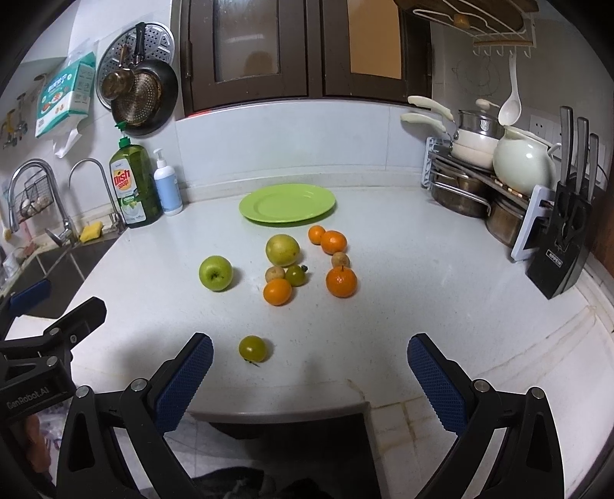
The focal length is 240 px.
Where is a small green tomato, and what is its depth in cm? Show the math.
Position in the image: (252, 347)
Opposite edges: (242, 338), (265, 361)
Size in the image = √((265 - 242)² + (361 - 338)²) = 33 px
Real size ≈ 3.3 cm
Distance = focal length · real size / size in the image = 240 · 3.3 / 33 = 24.0 cm
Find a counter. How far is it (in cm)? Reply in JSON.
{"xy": [421, 306], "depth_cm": 29.1}
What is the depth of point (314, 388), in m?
0.212
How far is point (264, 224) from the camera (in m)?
0.484
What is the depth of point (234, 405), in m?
0.195
